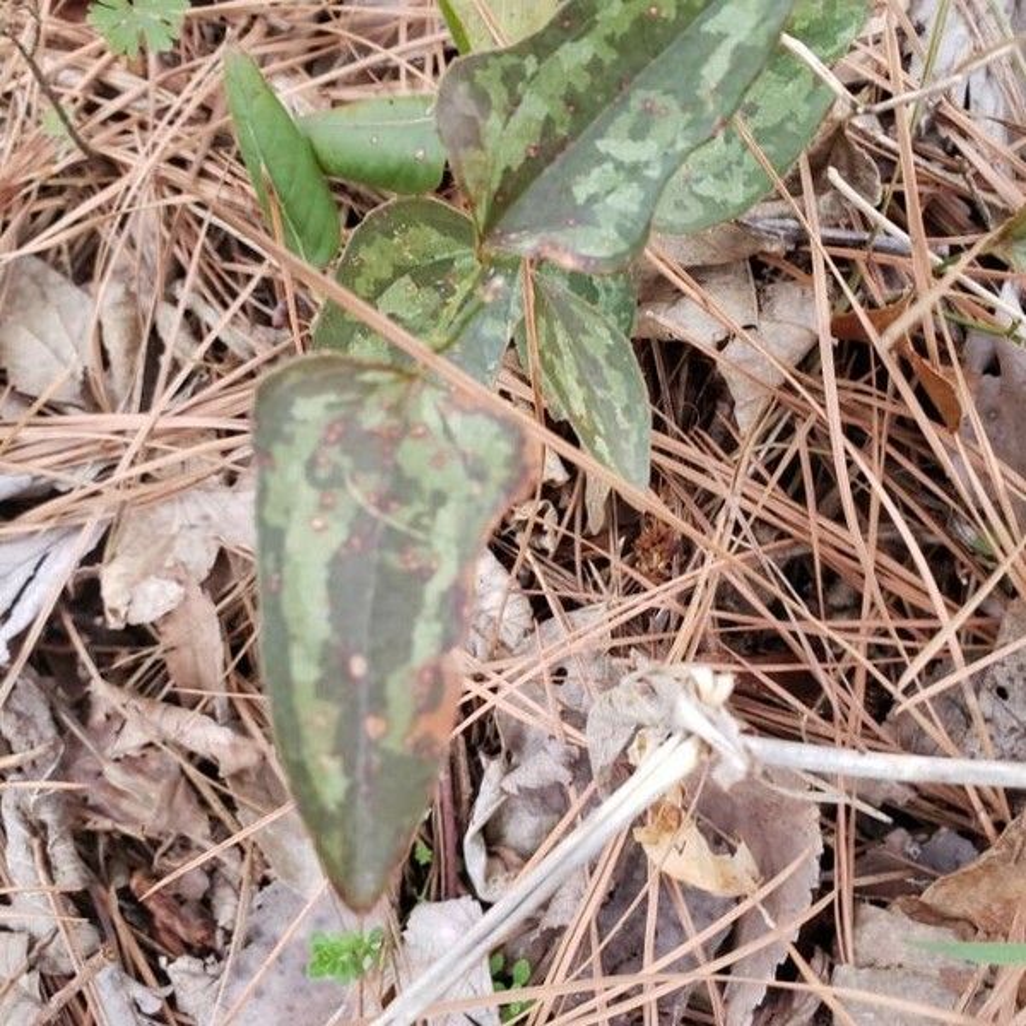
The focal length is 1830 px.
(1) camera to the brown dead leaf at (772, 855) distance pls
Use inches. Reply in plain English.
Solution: The brown dead leaf at (772, 855) sits 12 in from the camera.
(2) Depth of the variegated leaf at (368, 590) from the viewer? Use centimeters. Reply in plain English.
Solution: Measured from the camera, the variegated leaf at (368, 590) is 22 cm away.
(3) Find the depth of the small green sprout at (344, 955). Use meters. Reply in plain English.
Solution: The camera sees the small green sprout at (344, 955) at a depth of 0.30 m.
